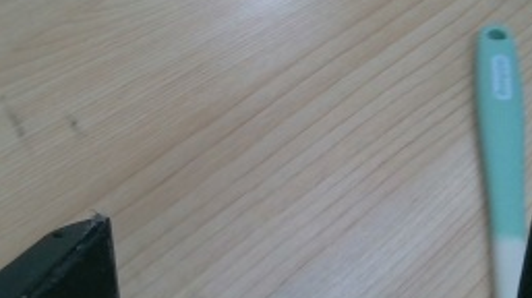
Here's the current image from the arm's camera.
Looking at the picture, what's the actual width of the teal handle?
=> 0.015 m
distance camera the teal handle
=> 0.183 m
